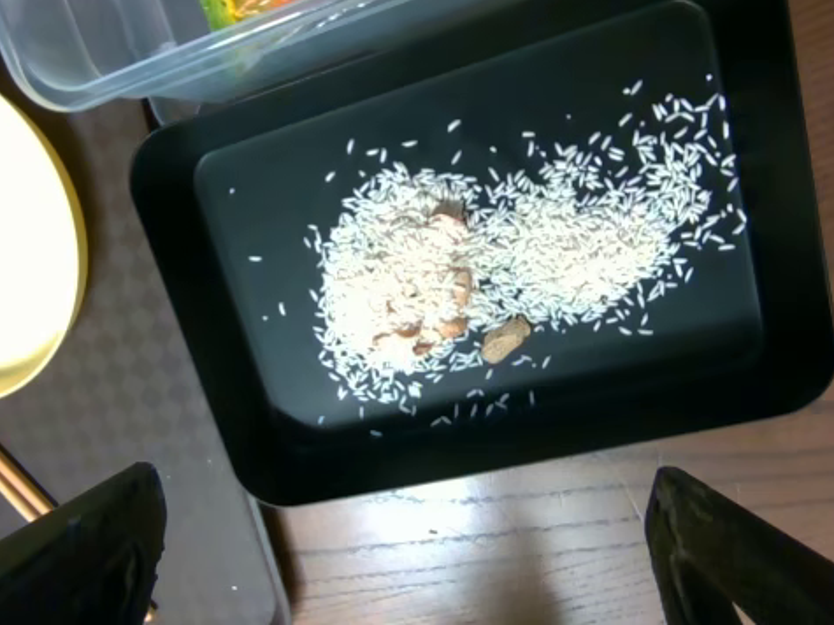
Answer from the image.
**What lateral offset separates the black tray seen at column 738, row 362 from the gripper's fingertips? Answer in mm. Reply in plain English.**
The lateral move that lines the hand up with the black tray seen at column 738, row 362 is 160 millimetres to the right.

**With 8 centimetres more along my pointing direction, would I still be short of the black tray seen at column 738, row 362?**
yep

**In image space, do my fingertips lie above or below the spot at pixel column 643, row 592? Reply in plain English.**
In the image, the fingertips are above the spot at pixel column 643, row 592.

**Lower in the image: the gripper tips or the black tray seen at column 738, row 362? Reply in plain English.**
In the image, the gripper tips appear lower than the black tray seen at column 738, row 362.

